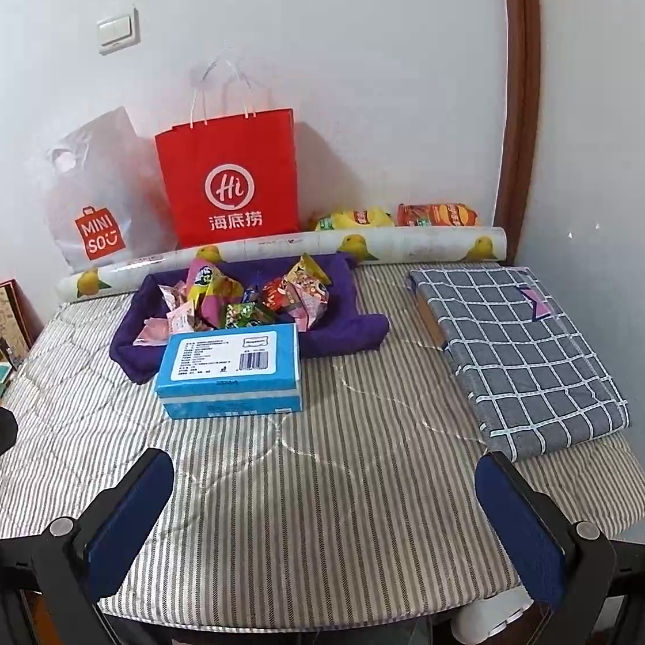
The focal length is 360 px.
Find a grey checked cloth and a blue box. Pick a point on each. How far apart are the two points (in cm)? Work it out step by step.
Grey checked cloth: at (537, 386), depth ≈ 37.0 cm
Blue box: at (236, 370), depth ≈ 35.5 cm
Gap in the image plane ≈ 34.5 cm
Depth gap = 37.0 - 35.5 = 1.5 cm
Distance = √(gap in the image plane² + depth gap²) = √(34.5² + 1.5²) = 34.5 cm
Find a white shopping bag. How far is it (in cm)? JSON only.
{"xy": [108, 204], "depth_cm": 49.0}
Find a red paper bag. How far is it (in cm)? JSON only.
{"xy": [230, 170], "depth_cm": 51.4}
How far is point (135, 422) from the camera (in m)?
0.377
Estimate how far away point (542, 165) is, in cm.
56.0
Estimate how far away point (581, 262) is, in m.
0.520
